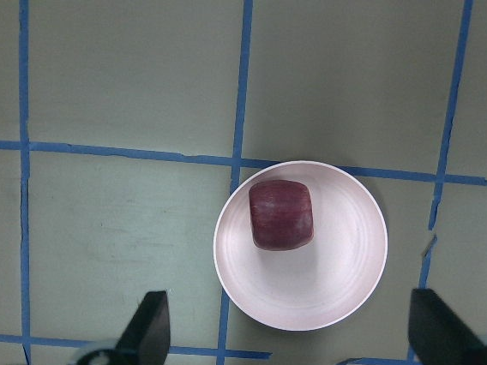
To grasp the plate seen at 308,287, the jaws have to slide right.
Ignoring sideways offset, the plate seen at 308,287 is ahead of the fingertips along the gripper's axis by 299 millimetres.
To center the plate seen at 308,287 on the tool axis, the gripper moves 40 millimetres to the right and 124 millimetres down.
